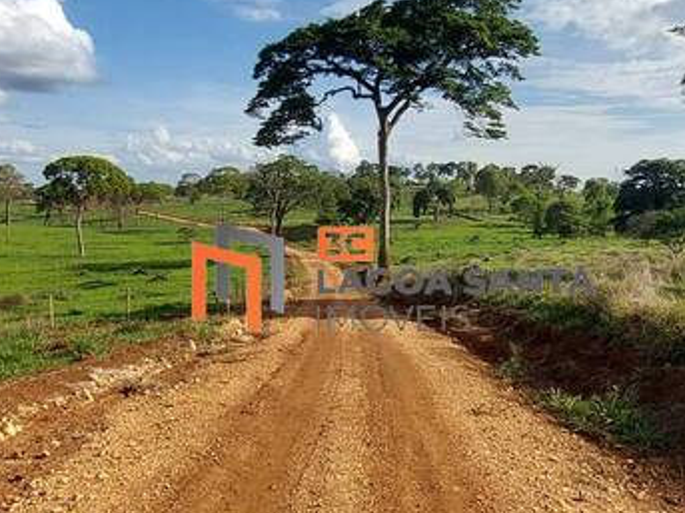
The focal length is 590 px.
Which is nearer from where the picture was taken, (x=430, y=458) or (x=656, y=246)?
(x=430, y=458)

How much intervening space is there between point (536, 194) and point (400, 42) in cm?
5972

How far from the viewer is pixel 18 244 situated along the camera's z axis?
180 feet

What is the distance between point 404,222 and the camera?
7913 cm

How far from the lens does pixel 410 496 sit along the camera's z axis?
512cm

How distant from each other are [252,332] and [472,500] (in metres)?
10.1

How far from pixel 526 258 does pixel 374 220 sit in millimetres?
29866

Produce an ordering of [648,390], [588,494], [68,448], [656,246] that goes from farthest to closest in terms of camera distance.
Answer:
[656,246]
[648,390]
[68,448]
[588,494]

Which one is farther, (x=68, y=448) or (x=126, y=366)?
(x=126, y=366)

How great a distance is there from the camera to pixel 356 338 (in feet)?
42.6

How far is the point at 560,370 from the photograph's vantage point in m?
9.50

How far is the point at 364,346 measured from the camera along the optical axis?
1206 centimetres

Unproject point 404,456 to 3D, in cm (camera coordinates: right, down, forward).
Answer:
(66, 208, 608)

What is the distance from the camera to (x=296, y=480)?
5.51m

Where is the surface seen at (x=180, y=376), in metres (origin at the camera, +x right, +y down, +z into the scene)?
(-2.60, 1.97, 9.86)

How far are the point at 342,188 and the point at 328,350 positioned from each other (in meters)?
45.2

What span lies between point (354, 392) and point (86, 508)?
4.22m

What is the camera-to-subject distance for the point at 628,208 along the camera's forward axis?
211ft

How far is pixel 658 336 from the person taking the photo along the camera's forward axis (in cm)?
858

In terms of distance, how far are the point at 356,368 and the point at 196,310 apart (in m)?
8.53

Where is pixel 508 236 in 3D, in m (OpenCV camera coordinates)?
(16.10, -1.86, 56.29)

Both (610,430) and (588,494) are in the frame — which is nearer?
(588,494)

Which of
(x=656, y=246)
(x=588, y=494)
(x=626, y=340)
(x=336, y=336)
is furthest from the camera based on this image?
(x=656, y=246)
